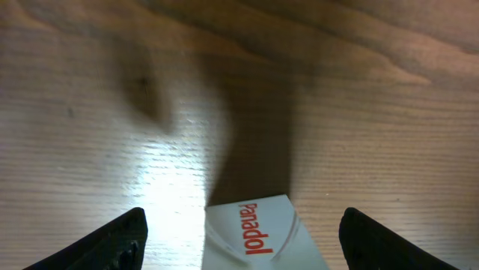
<question>Project the fingertip-to-white cardboard Panadol box @ [258, 237] vector onto the approach axis: how long is it? Tell me briefly.</question>
<answer>Approx. 0.4 in.</answer>
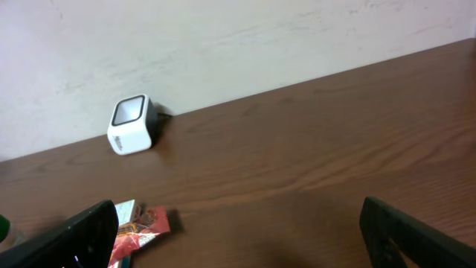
<question>Project the fingertip-to-crinkled packet @ [137, 231] vector onto the approach axis: how long is it? Tell me briefly.</question>
<answer>Approx. 5.4 in.</answer>
